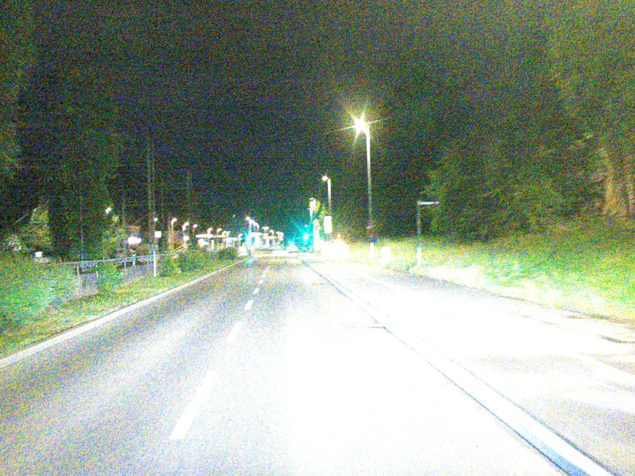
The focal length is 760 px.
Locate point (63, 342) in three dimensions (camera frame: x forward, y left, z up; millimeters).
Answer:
(12609, 4168, -1628)

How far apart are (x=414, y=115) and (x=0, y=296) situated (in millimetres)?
63722

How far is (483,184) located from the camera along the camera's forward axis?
40714 mm

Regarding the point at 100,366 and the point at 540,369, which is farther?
the point at 100,366

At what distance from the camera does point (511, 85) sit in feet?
114

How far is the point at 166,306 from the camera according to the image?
21367 millimetres

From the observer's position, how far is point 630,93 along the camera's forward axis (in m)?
18.4

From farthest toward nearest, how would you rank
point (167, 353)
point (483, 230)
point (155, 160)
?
1. point (483, 230)
2. point (155, 160)
3. point (167, 353)

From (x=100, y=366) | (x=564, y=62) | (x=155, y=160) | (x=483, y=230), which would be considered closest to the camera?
(x=100, y=366)

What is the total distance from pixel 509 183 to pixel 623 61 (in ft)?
65.1

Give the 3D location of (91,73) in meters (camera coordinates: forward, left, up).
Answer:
(24.09, 7.08, 4.93)

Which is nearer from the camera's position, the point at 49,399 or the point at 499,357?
the point at 49,399

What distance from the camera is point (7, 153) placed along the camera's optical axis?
1409 centimetres

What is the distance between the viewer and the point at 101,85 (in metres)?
24.2

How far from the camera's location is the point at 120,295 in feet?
78.8

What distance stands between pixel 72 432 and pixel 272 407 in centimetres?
186

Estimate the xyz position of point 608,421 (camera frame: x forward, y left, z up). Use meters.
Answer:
(6.02, -2.36, -1.41)

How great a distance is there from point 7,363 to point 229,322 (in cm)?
644

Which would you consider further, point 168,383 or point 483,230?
point 483,230

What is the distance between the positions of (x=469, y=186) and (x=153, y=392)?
3384 centimetres

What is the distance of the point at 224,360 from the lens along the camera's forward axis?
10571mm

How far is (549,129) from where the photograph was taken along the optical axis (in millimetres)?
37424

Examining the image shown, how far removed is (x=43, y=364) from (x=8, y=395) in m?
2.33
